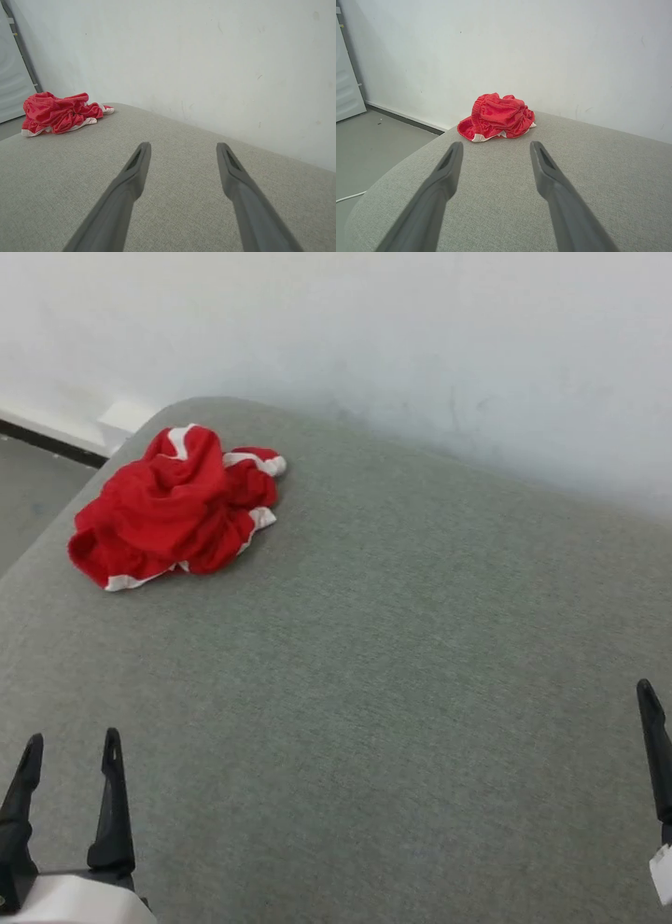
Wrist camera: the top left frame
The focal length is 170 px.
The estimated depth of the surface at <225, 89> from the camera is 18 inches.
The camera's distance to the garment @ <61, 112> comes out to 16 inches.
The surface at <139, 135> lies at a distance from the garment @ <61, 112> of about 7 inches.
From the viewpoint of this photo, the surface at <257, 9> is 13 inches away.
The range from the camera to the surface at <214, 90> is 19 inches.
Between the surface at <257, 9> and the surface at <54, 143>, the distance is 20 inches.
